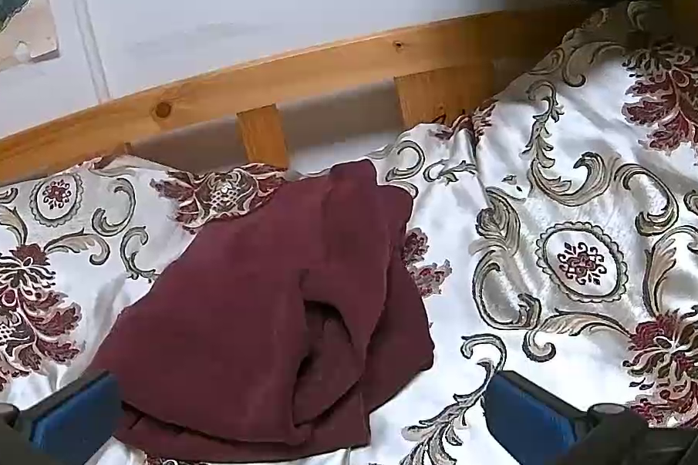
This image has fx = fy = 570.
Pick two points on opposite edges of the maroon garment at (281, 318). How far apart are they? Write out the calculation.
Real span: about 22.8 cm
Endpoints: (95, 356), (418, 291)
Apparent span = sqrt((418 - 95)^2 + (356 - 291)^2) = 329 px
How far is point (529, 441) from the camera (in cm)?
10.2
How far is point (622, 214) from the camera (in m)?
0.385
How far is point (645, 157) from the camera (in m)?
0.391
